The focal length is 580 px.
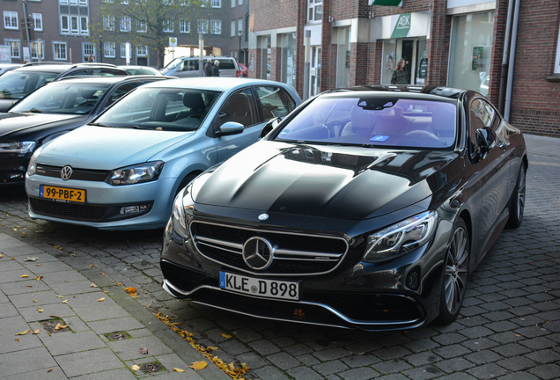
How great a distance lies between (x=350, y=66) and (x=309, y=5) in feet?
18.7

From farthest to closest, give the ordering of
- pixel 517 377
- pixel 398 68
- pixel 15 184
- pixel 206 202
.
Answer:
pixel 398 68 > pixel 15 184 > pixel 206 202 > pixel 517 377

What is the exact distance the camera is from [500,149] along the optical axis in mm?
5328

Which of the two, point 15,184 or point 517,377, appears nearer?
point 517,377

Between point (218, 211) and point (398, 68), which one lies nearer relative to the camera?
point (218, 211)

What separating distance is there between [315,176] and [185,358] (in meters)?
1.48

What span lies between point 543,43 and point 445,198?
14030mm

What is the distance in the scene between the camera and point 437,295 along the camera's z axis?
11.7 feet

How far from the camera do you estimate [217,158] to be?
6.48 m

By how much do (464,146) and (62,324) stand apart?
127 inches

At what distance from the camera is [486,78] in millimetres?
18375

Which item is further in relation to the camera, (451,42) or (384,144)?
(451,42)

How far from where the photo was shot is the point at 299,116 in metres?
5.42

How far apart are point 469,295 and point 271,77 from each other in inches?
1293

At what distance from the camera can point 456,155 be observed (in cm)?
442

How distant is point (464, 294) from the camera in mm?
4277

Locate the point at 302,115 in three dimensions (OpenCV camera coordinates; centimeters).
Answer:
(21, -70, 542)

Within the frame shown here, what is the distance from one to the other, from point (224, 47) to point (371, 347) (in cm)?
7227

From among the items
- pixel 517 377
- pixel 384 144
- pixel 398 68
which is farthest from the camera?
pixel 398 68

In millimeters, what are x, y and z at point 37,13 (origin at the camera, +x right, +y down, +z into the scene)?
(-28497, -20739, 68062)

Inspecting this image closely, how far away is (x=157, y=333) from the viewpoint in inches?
149

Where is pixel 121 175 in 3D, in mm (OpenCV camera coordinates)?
(-1540, -141, 5613)

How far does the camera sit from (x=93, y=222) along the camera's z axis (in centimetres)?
565
